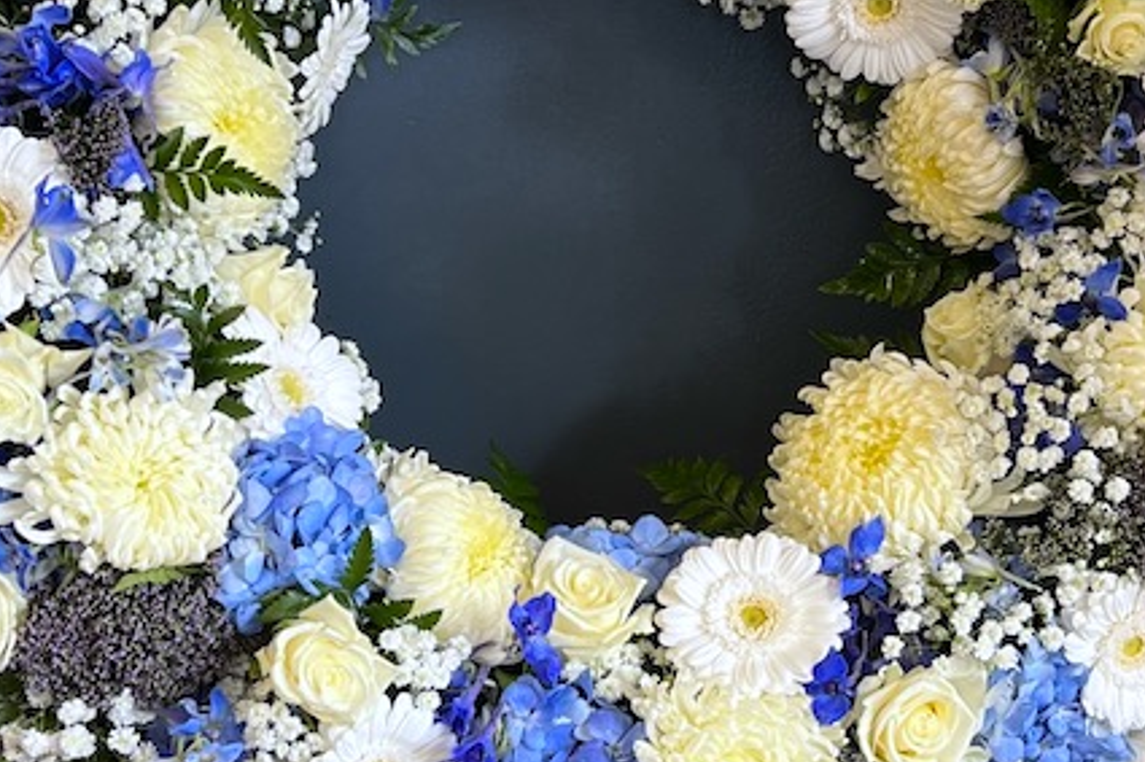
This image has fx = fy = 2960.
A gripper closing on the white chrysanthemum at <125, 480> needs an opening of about 3.7 inches.
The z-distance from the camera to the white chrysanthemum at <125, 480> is 45.8 inches.
